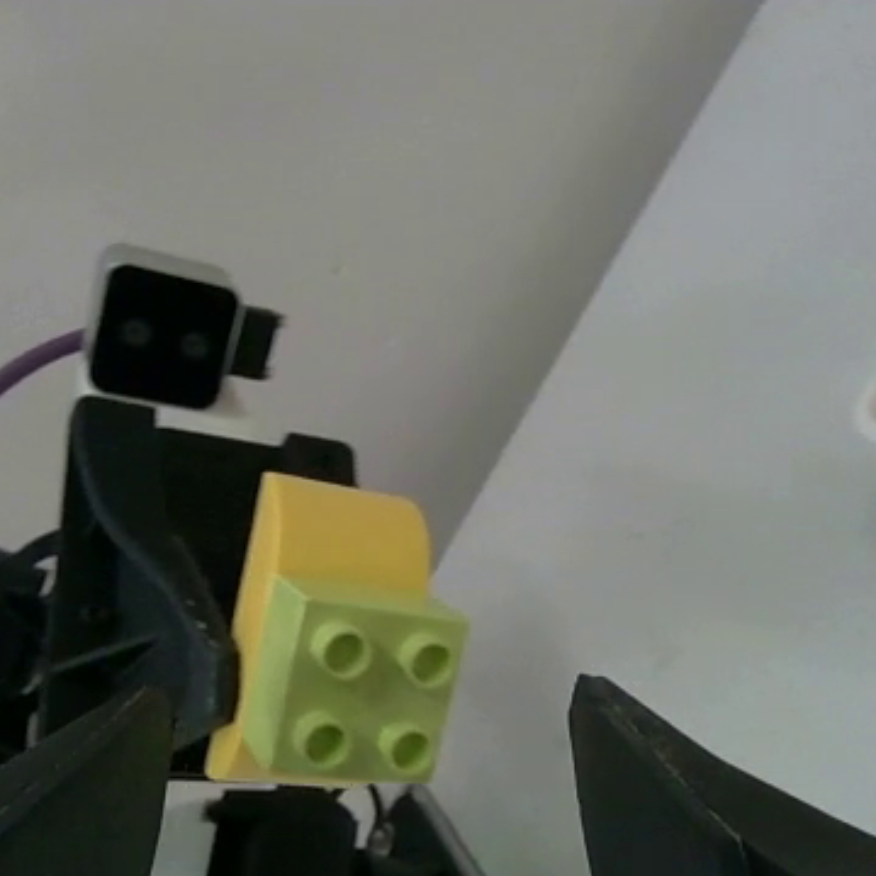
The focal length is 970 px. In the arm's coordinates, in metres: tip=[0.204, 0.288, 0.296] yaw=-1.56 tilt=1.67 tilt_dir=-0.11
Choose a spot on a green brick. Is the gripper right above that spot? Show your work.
Green brick: at (346, 702)
Where the gripper would land: right of the image
Offset right in the image ≈ -0.010 m
Offset up in the image ≈ 0.008 m
Image right, in the arm's axes = (cos(yaw), sin(yaw)) = (cos(-1.56), sin(-1.56)) = (0.011, -1.000)
Image up, in the arm's axes = (-sin(yaw), cos(yaw)) = (1.000, 0.011)
Move = offset right * image right + offset up * image up = -0.010 * (0.011, -1.000) + 0.008 * (1.000, 0.011) = (0.008, 0.010) m
Goal = tip + move = (0.204, 0.288) + (0.008, 0.010) = (0.212, 0.298) m
Length of the move = sqrt(0.008^2 + 0.010^2) = 0.013 m
Lined up (within 0.02 m)? 0.013 < 0.02, so yes
